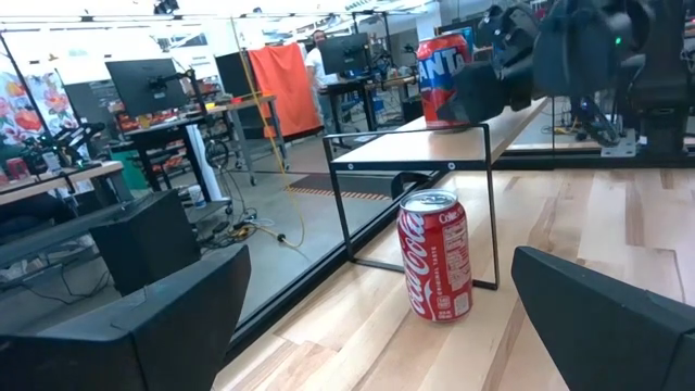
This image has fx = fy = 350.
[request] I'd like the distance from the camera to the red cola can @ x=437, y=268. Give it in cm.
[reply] 32.1 centimeters
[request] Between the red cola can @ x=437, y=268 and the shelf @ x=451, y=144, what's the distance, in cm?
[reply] 14.9 centimeters
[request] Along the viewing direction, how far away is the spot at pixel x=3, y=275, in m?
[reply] 2.712 meters
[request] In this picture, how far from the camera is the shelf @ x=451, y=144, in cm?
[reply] 39.5 centimeters
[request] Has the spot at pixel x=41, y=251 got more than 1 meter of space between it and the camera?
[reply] Yes
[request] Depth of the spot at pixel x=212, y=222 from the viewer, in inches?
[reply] 135.8 inches
